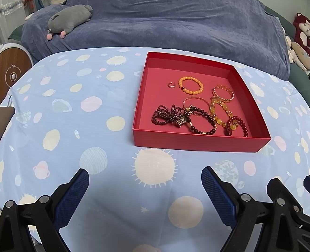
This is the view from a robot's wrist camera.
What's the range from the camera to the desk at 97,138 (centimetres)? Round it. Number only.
23
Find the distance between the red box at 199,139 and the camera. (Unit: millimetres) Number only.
203
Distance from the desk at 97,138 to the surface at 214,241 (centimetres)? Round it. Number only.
25
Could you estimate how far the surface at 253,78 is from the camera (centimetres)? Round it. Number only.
41
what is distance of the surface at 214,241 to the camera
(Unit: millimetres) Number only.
141
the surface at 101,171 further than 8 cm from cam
yes
